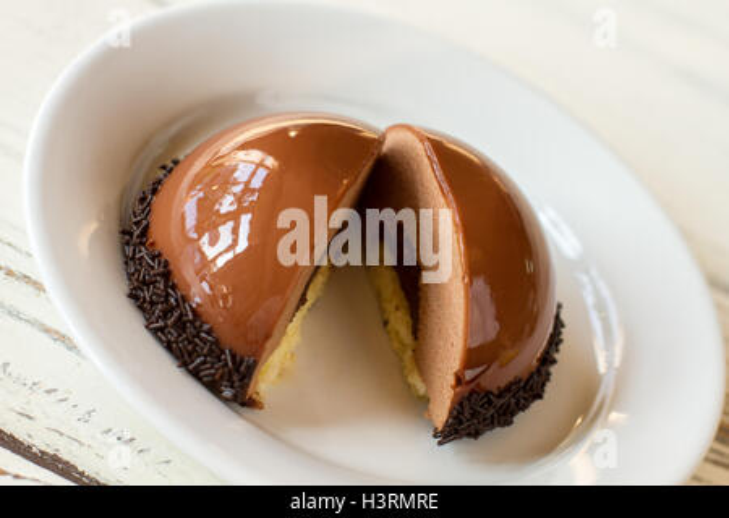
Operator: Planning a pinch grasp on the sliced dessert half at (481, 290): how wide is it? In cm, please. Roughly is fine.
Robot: 3 cm
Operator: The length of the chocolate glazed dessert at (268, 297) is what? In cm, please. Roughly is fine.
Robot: 8 cm
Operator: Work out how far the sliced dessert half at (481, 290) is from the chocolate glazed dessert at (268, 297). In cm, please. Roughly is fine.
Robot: 4 cm
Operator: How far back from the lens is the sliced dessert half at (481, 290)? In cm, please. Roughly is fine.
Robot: 22 cm
